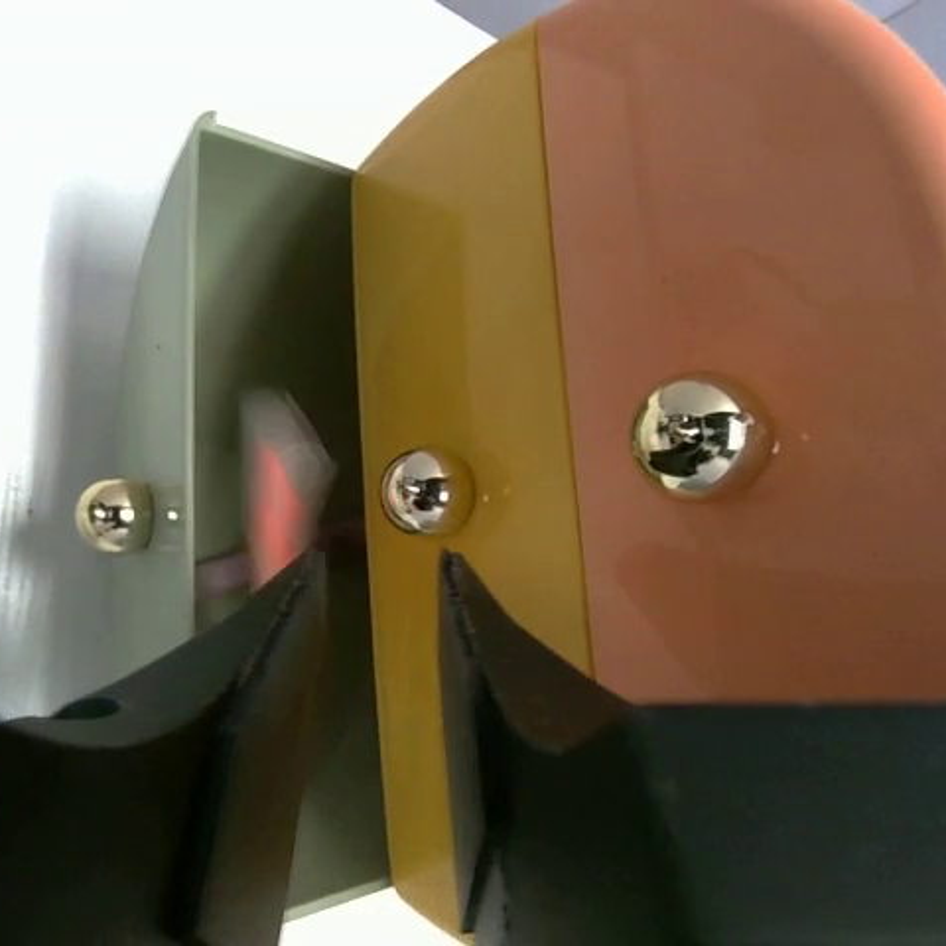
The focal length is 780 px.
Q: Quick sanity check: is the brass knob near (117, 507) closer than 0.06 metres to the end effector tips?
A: no
